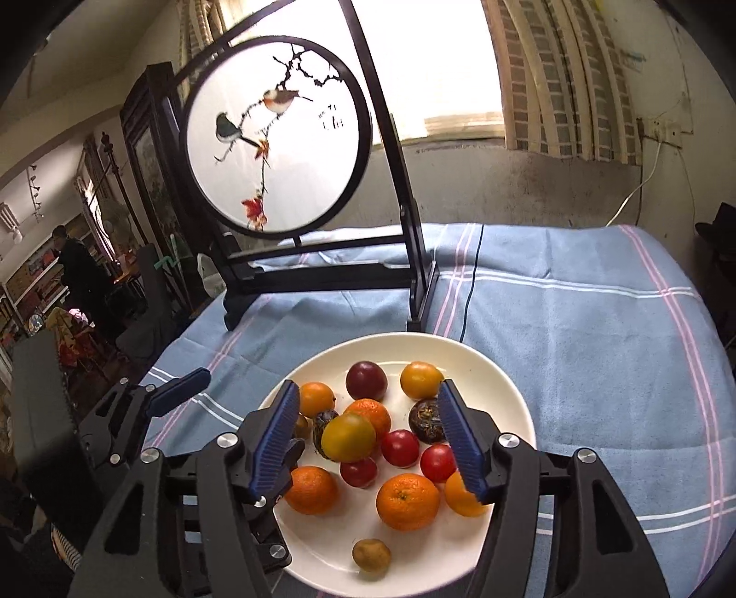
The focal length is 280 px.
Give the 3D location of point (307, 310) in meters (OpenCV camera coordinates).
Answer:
(-0.098, -0.005, 0.440)

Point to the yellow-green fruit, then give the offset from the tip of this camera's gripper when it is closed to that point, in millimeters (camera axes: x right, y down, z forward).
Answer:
(347, 436), offset (-16, 49, 55)

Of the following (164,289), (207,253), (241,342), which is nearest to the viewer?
(241,342)

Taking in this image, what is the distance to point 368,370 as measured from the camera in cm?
26.4

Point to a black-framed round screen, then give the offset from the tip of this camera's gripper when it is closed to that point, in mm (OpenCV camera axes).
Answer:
(275, 134), offset (-120, -264, 164)

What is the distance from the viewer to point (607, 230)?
0.39 meters

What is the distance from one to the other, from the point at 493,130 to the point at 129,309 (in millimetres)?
4065

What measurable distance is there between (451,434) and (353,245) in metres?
0.31

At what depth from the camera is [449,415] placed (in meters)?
0.10

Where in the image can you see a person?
(77, 262)

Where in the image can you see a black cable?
[469,295]

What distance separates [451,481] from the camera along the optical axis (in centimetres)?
17.0

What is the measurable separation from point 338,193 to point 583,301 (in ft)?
1.15

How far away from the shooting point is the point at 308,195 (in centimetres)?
34.3

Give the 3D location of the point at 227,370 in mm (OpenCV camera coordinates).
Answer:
(-201, 81, 360)

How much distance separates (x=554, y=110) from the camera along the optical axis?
459 mm

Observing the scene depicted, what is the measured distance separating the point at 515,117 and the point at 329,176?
2.081ft

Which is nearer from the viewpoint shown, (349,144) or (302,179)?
(349,144)

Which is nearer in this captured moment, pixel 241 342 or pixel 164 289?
pixel 241 342

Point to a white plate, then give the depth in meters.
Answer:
(506,382), 0.222 meters

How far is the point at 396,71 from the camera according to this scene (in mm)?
724

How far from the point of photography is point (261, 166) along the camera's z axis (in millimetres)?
327
